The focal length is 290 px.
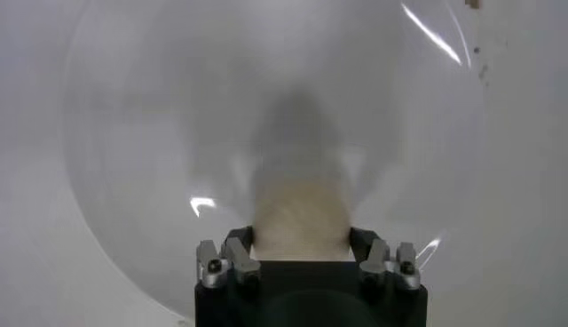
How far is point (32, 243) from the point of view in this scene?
23.1cm

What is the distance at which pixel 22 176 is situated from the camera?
8.85 inches

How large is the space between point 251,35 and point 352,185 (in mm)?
147

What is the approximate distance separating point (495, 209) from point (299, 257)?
20.1 centimetres

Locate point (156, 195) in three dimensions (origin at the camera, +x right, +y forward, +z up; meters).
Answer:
(-0.104, 0.231, -0.024)

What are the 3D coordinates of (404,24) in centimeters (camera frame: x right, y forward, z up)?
(9.4, 23.2, 11.2)

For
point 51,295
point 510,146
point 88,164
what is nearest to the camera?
point 88,164

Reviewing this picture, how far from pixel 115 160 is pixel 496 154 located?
0.329 meters

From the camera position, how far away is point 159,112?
0.738 feet

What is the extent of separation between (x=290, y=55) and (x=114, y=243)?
0.653ft

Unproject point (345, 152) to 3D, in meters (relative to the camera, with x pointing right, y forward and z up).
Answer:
(0.050, 0.248, 0.011)

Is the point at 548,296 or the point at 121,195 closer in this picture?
the point at 121,195

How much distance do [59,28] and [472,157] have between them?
35.7cm

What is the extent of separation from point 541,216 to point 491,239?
0.187 ft

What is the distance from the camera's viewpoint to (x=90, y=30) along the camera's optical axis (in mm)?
198

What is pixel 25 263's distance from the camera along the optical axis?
0.760 ft

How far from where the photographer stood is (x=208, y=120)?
23.1 centimetres

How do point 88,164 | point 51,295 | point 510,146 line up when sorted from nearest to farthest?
point 88,164 < point 51,295 < point 510,146

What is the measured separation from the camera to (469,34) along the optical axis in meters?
0.253

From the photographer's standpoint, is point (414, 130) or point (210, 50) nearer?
point (210, 50)

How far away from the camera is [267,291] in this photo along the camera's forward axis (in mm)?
142

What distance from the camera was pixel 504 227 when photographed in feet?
0.911

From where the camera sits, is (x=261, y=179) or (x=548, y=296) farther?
(x=548, y=296)
